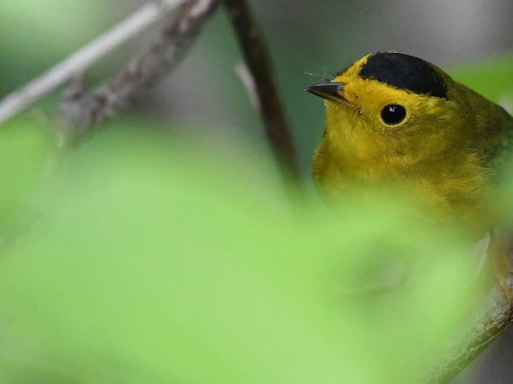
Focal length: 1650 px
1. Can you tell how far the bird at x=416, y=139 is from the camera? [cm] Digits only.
26.7
